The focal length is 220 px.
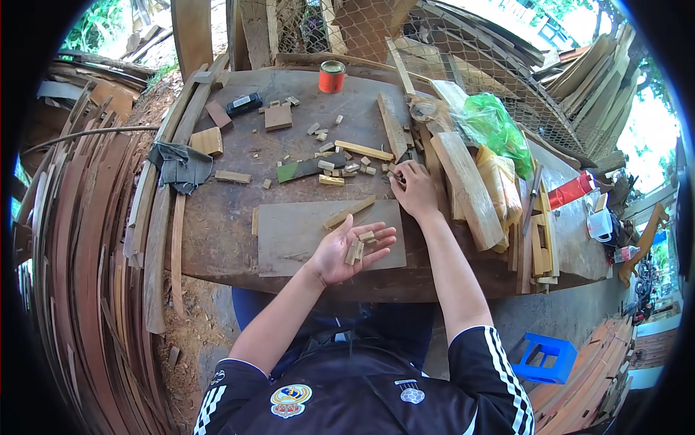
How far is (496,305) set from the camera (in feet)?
3.958

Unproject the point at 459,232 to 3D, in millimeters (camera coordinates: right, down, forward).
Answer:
(280, 21, 534)

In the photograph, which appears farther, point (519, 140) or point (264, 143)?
point (519, 140)

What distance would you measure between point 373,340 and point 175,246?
510 mm

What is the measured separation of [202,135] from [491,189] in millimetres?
787

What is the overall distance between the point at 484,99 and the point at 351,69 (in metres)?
0.527

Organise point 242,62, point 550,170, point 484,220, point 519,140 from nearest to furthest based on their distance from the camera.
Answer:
point 484,220 → point 519,140 → point 550,170 → point 242,62

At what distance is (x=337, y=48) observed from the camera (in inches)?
49.66

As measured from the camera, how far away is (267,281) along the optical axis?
460mm

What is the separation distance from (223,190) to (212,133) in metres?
0.164

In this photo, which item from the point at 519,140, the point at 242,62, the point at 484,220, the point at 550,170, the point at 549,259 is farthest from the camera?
the point at 242,62

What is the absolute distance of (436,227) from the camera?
0.438 meters

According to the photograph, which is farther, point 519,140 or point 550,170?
point 550,170

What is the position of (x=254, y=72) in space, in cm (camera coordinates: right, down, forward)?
(-33.1, -51.8, 57.7)

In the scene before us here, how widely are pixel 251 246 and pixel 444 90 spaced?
2.676 feet

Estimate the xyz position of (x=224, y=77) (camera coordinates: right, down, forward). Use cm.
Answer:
(-42.6, -49.1, 53.1)

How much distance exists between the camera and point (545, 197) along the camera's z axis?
0.587 meters

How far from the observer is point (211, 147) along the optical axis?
1.518 ft

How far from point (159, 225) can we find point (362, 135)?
0.574 meters

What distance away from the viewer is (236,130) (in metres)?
0.511

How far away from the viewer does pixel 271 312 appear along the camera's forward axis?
0.340 m

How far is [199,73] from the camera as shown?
0.468 meters

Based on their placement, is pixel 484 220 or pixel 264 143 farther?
pixel 264 143
